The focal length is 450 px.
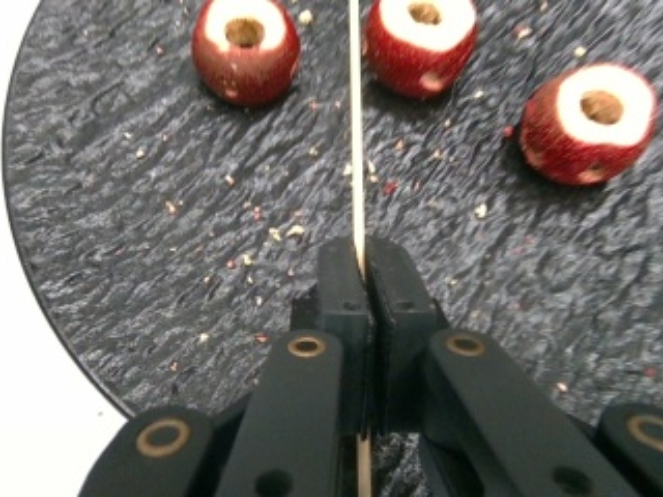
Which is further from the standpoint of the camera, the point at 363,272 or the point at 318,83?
the point at 318,83

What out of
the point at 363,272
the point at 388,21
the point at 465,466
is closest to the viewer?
the point at 465,466

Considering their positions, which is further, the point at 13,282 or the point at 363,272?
the point at 13,282

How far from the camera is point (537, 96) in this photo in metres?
0.120

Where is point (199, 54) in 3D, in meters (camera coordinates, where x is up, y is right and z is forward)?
(0.052, -0.036, 0.119)

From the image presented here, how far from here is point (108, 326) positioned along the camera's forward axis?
0.103m

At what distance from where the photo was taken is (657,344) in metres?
0.110

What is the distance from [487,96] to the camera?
13.7cm

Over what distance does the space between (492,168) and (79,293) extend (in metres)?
0.114

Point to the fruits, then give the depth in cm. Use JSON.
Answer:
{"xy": [247, 34], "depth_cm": 12.3}

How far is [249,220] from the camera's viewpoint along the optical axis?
121 mm

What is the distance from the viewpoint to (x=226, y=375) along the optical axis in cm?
10.4

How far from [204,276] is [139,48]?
0.072 m

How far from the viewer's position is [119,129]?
0.121 m

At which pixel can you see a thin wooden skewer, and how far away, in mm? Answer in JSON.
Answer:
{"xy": [353, 125], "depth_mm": 132}

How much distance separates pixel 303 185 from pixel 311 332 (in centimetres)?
6.0

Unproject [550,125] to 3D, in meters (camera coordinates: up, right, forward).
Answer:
(0.031, 0.054, 0.114)

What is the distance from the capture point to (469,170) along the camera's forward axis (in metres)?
0.130

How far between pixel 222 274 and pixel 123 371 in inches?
1.28
